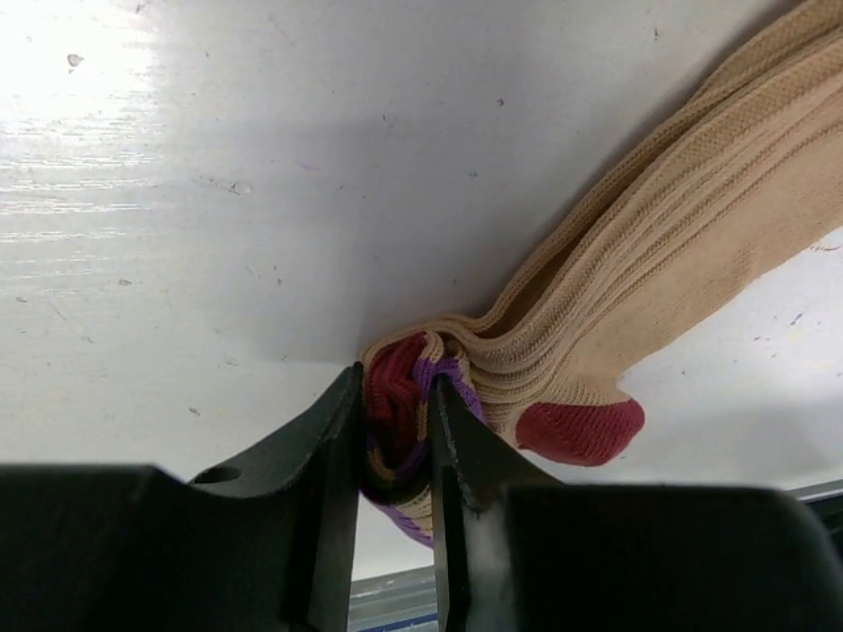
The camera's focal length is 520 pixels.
Is my end effector aligned on the sock at x=733, y=187 inside 4 cm? Yes or no? -> no
gripper pushed 6 cm where it points... still short of the sock at x=733, y=187? Yes or no? -> no
